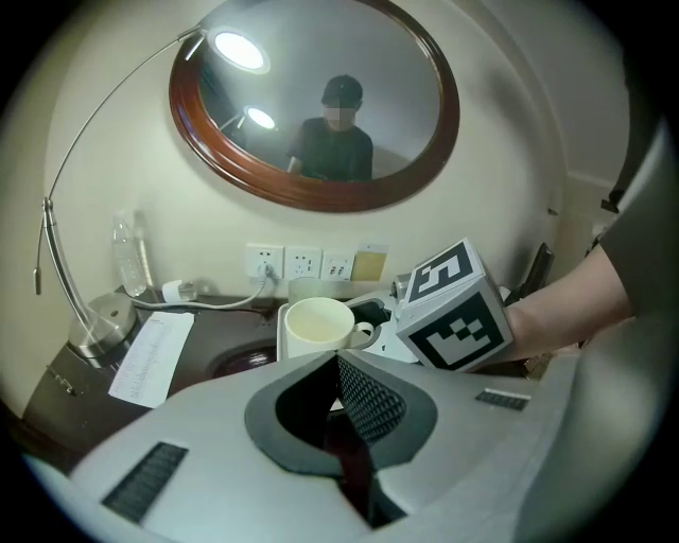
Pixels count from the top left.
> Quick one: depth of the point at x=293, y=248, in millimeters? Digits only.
386
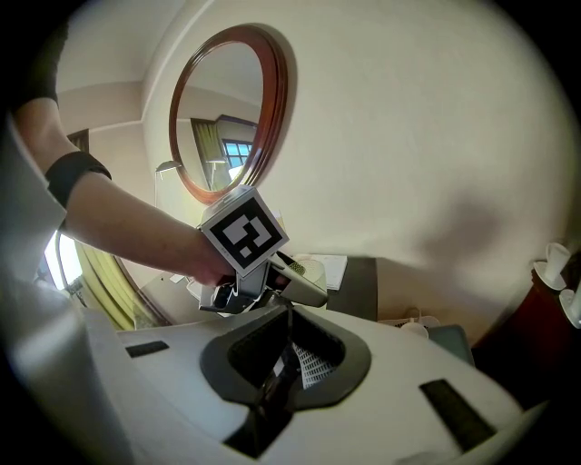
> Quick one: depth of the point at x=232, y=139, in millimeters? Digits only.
393
